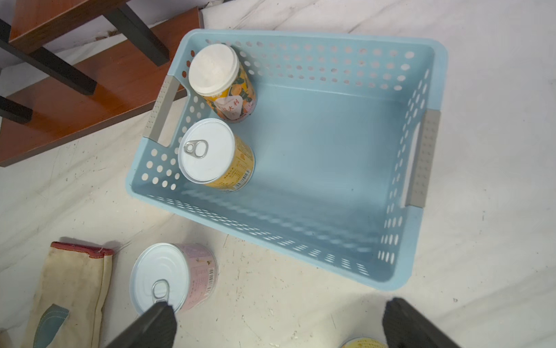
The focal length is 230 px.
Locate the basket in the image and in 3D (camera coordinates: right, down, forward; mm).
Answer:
[427, 87], at (136, -73, 212)

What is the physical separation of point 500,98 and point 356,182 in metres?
0.184

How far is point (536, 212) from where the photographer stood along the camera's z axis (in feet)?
0.755

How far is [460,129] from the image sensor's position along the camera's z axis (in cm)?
26.8

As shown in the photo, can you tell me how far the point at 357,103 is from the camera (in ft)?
0.998

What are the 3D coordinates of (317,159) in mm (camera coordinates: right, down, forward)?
(52, -17, 299)

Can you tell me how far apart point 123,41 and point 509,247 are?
646 millimetres

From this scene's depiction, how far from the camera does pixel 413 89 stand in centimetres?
25.8

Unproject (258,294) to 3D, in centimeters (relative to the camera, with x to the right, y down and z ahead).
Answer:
(-2.4, 13.7, 27.5)

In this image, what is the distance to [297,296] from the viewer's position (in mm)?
264

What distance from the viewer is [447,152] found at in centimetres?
26.5

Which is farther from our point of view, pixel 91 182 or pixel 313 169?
pixel 91 182

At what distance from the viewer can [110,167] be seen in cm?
39.0

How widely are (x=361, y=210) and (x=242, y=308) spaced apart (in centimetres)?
18.1

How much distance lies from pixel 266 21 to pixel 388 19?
18.6 cm

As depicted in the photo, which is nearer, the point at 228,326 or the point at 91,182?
the point at 228,326

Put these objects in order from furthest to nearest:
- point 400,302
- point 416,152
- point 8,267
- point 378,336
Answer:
1. point 8,267
2. point 378,336
3. point 416,152
4. point 400,302

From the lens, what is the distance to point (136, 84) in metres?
0.404
